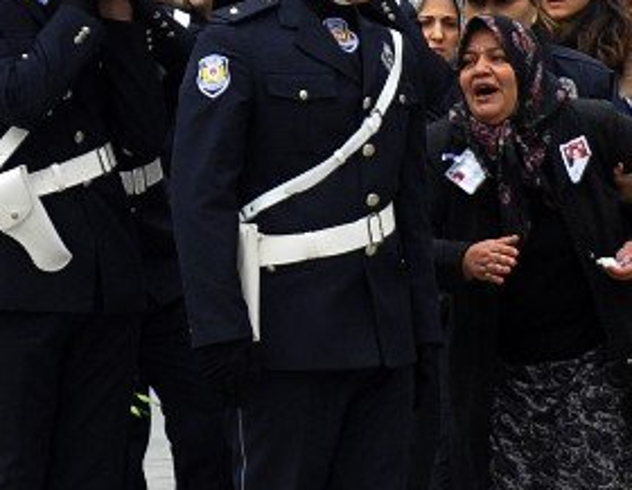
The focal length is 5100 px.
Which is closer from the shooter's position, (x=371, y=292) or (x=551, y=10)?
(x=371, y=292)

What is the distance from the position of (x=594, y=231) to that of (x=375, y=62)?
1936 millimetres

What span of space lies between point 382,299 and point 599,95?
125 inches

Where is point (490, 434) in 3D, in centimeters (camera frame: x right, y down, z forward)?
(47, 51, 1370)

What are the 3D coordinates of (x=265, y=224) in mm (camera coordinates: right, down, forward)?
(-114, -45, 11396)

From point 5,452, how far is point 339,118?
3.79 ft

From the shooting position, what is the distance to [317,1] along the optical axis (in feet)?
37.9

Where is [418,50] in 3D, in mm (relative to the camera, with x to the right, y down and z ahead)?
(245, -463, 12159)

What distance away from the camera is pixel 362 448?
1153 cm

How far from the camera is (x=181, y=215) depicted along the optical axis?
11.3 m

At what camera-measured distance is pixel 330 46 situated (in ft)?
37.6

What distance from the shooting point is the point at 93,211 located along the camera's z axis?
11968 mm

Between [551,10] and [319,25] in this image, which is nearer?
[319,25]

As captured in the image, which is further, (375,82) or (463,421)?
(463,421)

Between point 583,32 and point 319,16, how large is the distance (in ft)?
16.1

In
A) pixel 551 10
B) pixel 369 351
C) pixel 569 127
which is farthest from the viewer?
pixel 551 10

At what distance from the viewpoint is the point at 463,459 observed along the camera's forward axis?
13.7 meters

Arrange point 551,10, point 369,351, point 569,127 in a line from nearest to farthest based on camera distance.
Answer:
1. point 369,351
2. point 569,127
3. point 551,10

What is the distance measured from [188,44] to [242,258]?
175 cm

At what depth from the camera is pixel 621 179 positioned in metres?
13.5

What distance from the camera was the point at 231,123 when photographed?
11216 millimetres

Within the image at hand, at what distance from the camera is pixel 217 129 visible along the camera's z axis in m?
11.2

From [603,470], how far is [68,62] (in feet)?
8.39
